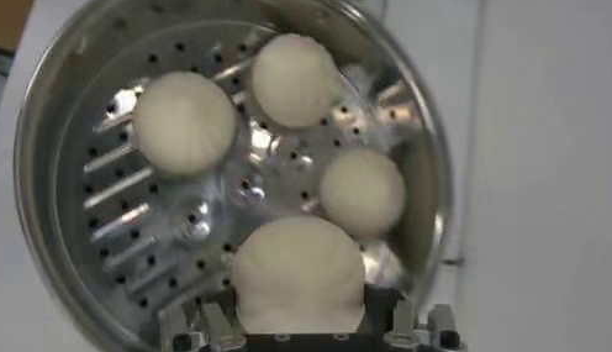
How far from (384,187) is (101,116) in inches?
8.69

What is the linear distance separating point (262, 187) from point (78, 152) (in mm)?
139

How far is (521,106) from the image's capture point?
586mm

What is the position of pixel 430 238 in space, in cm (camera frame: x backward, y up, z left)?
(-31.3, -4.8, -9.4)

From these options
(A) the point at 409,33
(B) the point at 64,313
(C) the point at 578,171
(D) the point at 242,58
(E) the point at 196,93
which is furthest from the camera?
(A) the point at 409,33

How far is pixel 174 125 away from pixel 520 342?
46.0cm

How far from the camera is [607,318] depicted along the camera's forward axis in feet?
1.333

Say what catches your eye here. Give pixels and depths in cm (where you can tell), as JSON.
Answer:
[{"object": "pot", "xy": [70, 116], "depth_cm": 28.4}, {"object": "held bun", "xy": [296, 271]}]

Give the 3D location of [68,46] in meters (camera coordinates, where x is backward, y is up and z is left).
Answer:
(-0.240, 0.078, 0.143)

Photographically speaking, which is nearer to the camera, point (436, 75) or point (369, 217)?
point (369, 217)

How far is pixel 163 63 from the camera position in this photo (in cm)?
32.9

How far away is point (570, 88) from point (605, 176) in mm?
129

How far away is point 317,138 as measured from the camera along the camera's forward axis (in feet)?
1.145

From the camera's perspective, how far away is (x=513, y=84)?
1.997ft

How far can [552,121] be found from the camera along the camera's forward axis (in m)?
0.534

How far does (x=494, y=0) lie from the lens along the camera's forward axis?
69.6 cm

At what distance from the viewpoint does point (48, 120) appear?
9.67 inches

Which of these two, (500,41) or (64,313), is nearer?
(64,313)
